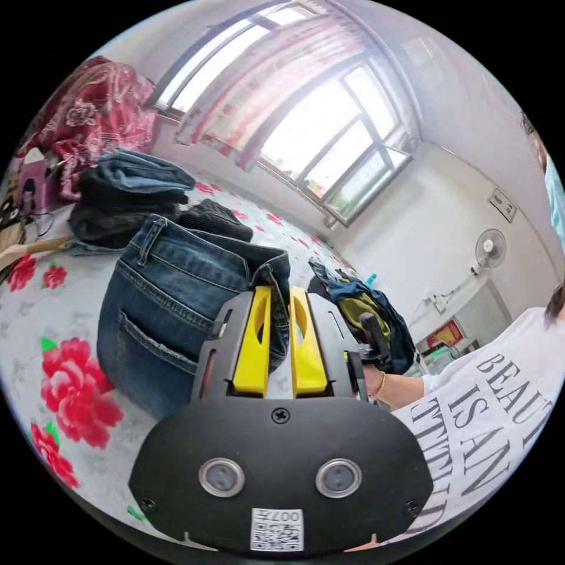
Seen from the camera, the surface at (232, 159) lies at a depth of 1.31m.
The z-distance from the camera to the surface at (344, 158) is 1.98m.
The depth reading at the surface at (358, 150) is 1.89m.
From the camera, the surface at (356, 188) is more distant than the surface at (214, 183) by 1.00m.
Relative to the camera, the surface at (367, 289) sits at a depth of 1.06m.
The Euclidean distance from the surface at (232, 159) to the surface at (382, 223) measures 2.27m.
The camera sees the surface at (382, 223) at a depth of 2.21m.
